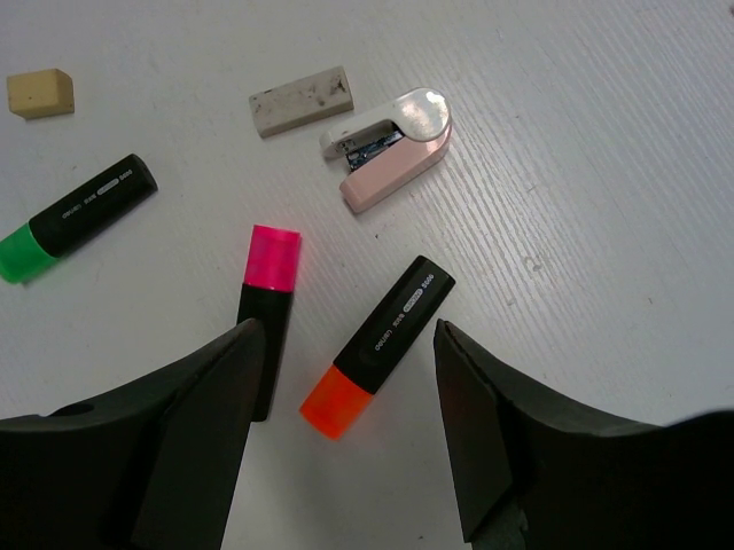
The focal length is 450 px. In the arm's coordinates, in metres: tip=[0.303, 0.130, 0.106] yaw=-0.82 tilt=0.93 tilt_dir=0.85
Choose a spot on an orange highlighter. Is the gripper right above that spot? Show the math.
Orange highlighter: at (385, 343)
Where the gripper would land: (375, 320)
Error right in the picture ≈ 0.005 m
Error up in the picture ≈ -0.012 m
Picture right, in the arm's axes = (cos(yaw), sin(yaw)) = (cos(-0.82), sin(-0.82)) = (0.682, -0.731)
Picture up, in the arm's axes = (-sin(yaw), cos(yaw)) = (0.731, 0.682)
Move = error right × picture right + error up × picture up = 0.005 × (0.682, -0.731) + (-0.012) × (0.731, 0.682) = (-0.005, -0.012) m
New position = tip + move = (0.303, 0.130) + (-0.005, -0.012) = (0.298, 0.118) m
Distance to move = √((-0.005)² + (-0.012)²) = 0.013 m
Lined up (within 0.02 m)? 0.013 < 0.02, so yes
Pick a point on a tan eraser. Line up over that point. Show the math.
Tan eraser: at (40, 93)
Where the gripper would land: (375, 320)
Error right in the picture ≈ -0.198 m
Error up in the picture ≈ 0.128 m
Picture right, in the arm's axes = (cos(yaw), sin(yaw)) = (cos(-0.82), sin(-0.82)) = (0.682, -0.731)
Picture up, in the arm's axes = (-sin(yaw), cos(yaw)) = (0.731, 0.682)
Move = error right × picture right + error up × picture up = -0.198 × (0.682, -0.731) + 0.128 × (0.731, 0.682) = (-0.041, 0.232) m
New position = tip + move = (0.303, 0.130) + (-0.041, 0.232) = (0.262, 0.362) m
Distance to move = √((-0.041)² + 0.232²) = 0.236 m
Lined up already (within 0.02 m)? 0.236 ≥ 0.02, so no
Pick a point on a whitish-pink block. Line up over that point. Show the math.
Whitish-pink block: at (397, 155)
Where the gripper would land: (375, 320)
Error right in the picture ≈ 0.012 m
Error up in the picture ≈ 0.080 m
Picture right, in the arm's axes = (cos(yaw), sin(yaw)) = (cos(-0.82), sin(-0.82)) = (0.682, -0.731)
Picture up, in the arm's axes = (-sin(yaw), cos(yaw)) = (0.731, 0.682)
Move = error right × picture right + error up × picture up = 0.012 × (0.682, -0.731) + 0.080 × (0.731, 0.682) = (0.067, 0.046) m
New position = tip + move = (0.303, 0.130) + (0.067, 0.046) = (0.370, 0.176) m
Distance to move = √(0.067² + 0.046²) = 0.081 m
Lined up already (within 0.02 m)? 0.081 ≥ 0.02, so no
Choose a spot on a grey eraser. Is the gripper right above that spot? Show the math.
Grey eraser: at (302, 100)
Where the gripper would land: (375, 320)
Error right in the picture ≈ -0.040 m
Error up in the picture ≈ 0.115 m
Picture right, in the arm's axes = (cos(yaw), sin(yaw)) = (cos(-0.82), sin(-0.82)) = (0.682, -0.731)
Picture up, in the arm's axes = (-sin(yaw), cos(yaw)) = (0.731, 0.682)
Move = error right × picture right + error up × picture up = -0.040 × (0.682, -0.731) + 0.115 × (0.731, 0.682) = (0.057, 0.108) m
New position = tip + move = (0.303, 0.130) + (0.057, 0.108) = (0.360, 0.238) m
Distance to move = √(0.057² + 0.108²) = 0.122 m
Lined up (within 0.02 m)? 0.122 ≥ 0.02, so no
